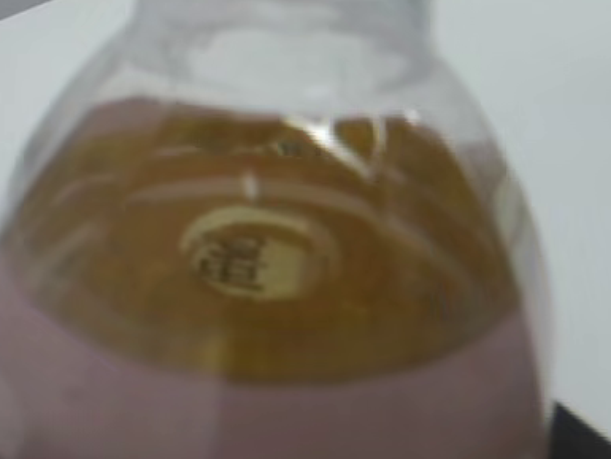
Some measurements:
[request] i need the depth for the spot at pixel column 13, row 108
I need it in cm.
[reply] 38.2 cm
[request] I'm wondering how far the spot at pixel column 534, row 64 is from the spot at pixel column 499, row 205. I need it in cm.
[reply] 12.8 cm
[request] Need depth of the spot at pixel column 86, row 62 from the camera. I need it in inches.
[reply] 16.3 in
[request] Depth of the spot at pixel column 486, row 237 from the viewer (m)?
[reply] 0.314 m
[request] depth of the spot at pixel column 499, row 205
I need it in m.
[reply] 0.327 m
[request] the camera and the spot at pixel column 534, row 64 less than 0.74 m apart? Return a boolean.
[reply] true
